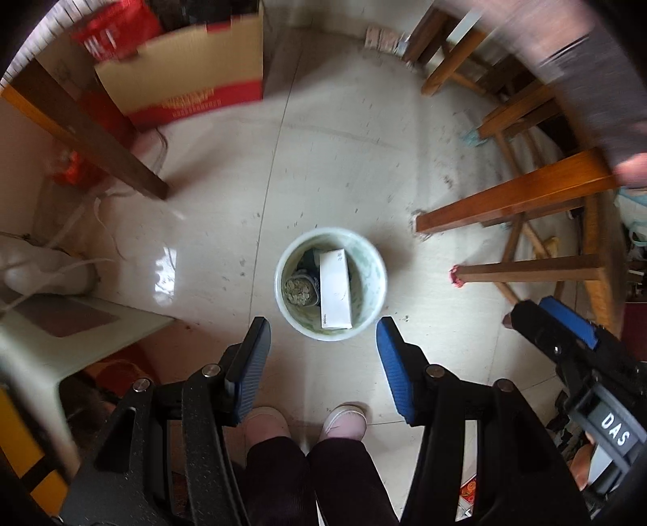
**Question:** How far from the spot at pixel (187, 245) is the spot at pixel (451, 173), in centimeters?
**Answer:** The direct distance between the spot at pixel (451, 173) and the spot at pixel (187, 245) works out to 75 cm.

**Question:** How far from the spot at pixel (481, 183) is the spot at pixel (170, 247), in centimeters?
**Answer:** The direct distance between the spot at pixel (170, 247) and the spot at pixel (481, 183) works out to 92 cm.

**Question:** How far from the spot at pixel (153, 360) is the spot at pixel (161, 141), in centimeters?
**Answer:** The direct distance between the spot at pixel (161, 141) and the spot at pixel (153, 360) works out to 57 cm.

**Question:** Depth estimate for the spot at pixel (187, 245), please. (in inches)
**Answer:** Relative to the camera, the spot at pixel (187, 245) sits at a depth of 20 in.

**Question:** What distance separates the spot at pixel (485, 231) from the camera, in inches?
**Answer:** The depth of the spot at pixel (485, 231) is 26 in.

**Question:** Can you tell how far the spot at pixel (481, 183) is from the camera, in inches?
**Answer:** The spot at pixel (481, 183) lies at roughly 26 in from the camera.

